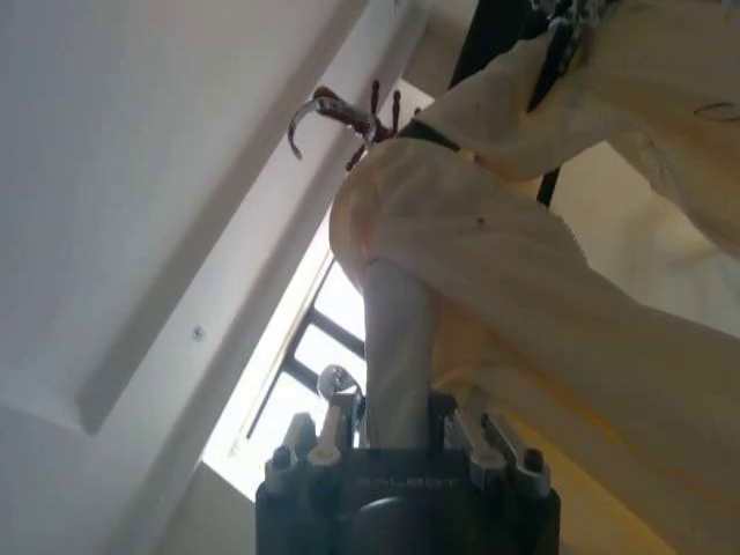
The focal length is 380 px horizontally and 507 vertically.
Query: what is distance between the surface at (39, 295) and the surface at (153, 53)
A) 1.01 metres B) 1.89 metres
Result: A
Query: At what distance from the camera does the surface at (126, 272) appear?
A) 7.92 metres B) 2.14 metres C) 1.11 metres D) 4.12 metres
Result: B
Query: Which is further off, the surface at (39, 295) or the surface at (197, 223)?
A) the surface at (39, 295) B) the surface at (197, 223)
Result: B
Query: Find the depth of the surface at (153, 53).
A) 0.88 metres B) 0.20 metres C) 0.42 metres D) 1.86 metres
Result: D
